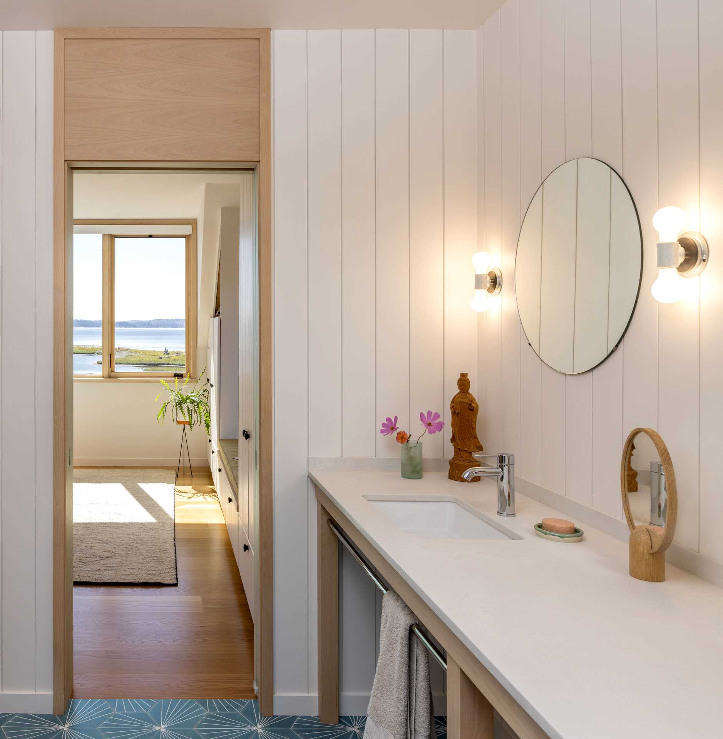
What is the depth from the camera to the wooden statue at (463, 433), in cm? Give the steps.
Opposite edges: (466, 373), (462, 481)
Physical size across the view ≈ 37.1 cm
Size in pixels = √((466 - 462)² + (481 - 373)²) = 108 px
Focal length ≈ 650 px
Depth = focal length × physical size / size in pixels = 650 × 37.1 / 108 = 223.3 cm
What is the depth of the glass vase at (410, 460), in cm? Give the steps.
Opposite edges: (411, 441), (411, 479)
Physical size across the view ≈ 13.2 cm
Size in pixels = 479 - 441 = 38 px
Depth = focal length × physical size / size in pixels = 650 × 13.2 / 38 = 225.8 cm
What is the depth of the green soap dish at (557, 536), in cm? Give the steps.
Opposite edges: (534, 530), (583, 537)
Physical size across the view ≈ 11.3 cm
Size in pixels = √((583 - 534)² + (537 - 530)²) = 49 px
Depth = focal length × physical size / size in pixels = 650 × 11.3 / 49 = 149.9 cm
